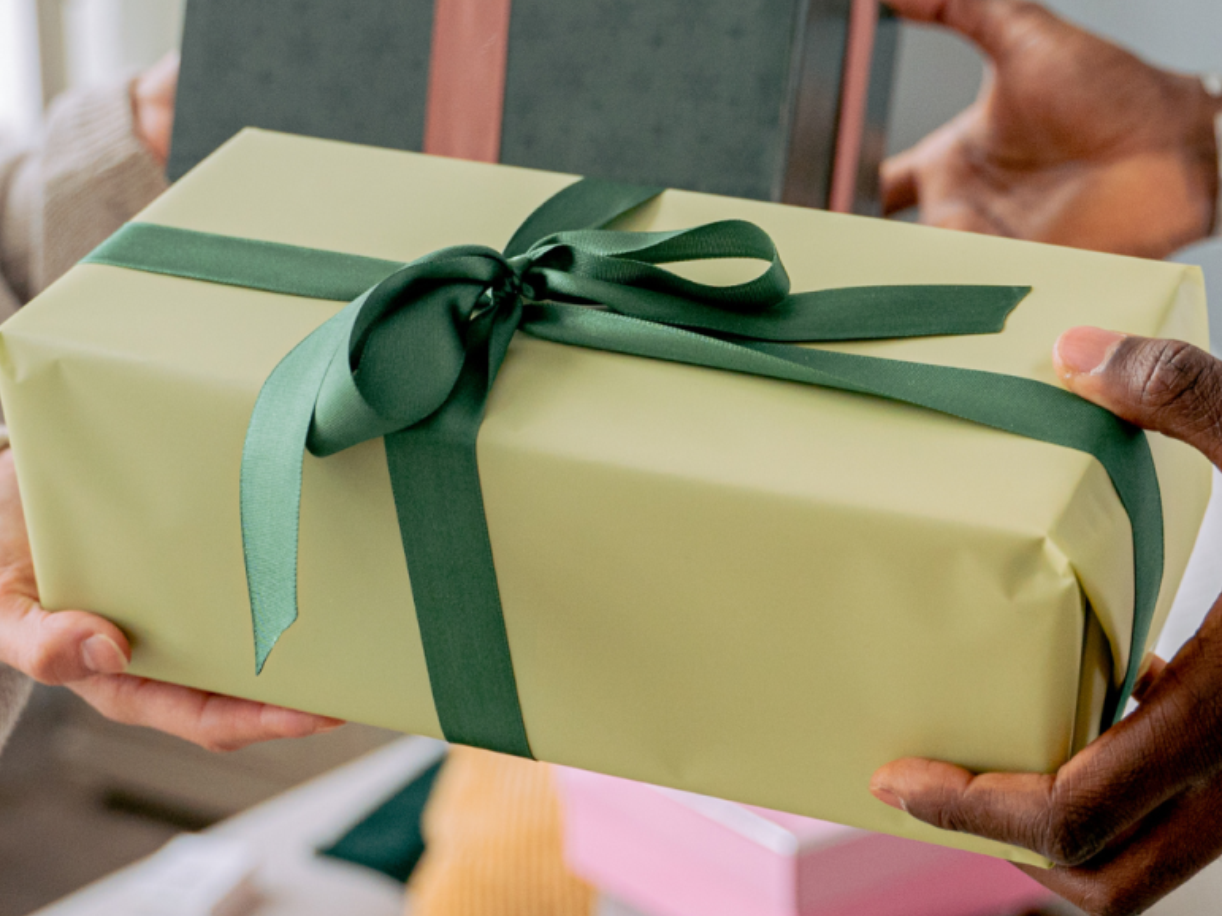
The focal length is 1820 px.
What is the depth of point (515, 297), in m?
0.473
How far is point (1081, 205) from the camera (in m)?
0.782
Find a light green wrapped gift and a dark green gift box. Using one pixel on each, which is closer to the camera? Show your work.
Light green wrapped gift: at (604, 466), depth ≈ 44.0 cm
Dark green gift box: at (576, 46), depth ≈ 59.2 cm
Comparison: 44.0 < 59.2
Answer: light green wrapped gift
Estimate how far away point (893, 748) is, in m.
0.459
